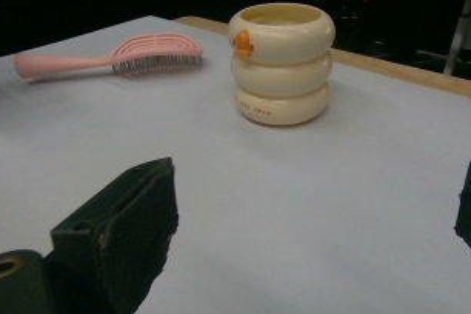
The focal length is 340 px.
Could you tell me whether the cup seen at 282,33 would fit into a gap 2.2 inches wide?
No
